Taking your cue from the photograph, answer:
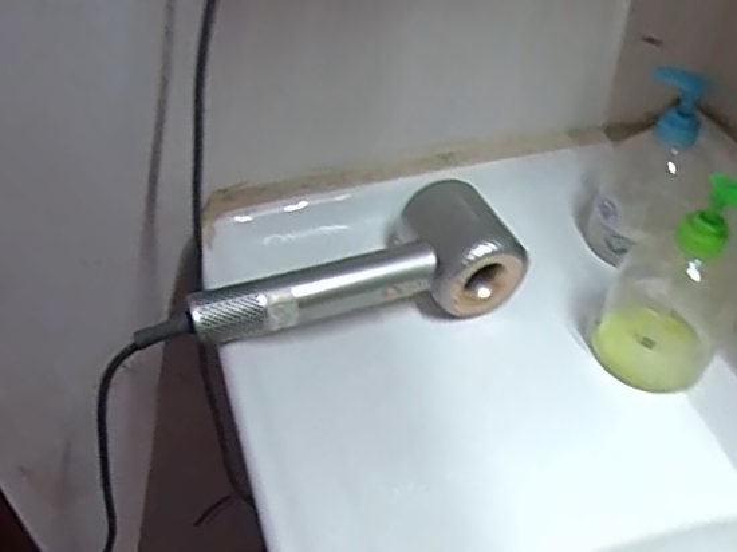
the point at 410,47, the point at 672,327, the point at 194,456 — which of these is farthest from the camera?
the point at 194,456

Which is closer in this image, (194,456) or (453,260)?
(453,260)

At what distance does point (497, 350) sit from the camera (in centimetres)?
59.5

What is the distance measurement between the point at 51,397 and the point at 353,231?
1.159 feet

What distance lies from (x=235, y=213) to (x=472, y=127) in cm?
21.9

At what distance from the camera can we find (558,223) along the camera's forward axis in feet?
2.240

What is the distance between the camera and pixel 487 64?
635mm

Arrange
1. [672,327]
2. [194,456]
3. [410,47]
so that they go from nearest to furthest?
[672,327]
[410,47]
[194,456]

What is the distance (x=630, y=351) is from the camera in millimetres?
572

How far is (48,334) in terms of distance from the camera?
703mm

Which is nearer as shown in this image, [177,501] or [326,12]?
[326,12]

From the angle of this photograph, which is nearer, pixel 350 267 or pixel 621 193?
pixel 350 267

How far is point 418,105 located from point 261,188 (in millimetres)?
150

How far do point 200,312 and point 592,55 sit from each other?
0.397 meters

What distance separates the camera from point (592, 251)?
2.176ft

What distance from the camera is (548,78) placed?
2.167 ft

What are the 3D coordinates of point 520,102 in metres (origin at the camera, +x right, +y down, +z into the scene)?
(0.132, -0.150, 0.668)

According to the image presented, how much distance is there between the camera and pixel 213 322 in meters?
0.527

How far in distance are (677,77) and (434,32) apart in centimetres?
18.6

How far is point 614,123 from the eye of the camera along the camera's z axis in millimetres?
711

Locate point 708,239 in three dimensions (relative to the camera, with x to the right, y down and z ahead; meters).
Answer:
(0.220, -0.024, 0.500)

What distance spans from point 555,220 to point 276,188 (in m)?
0.246

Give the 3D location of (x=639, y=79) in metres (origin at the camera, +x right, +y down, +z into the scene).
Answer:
(0.241, -0.174, 0.685)
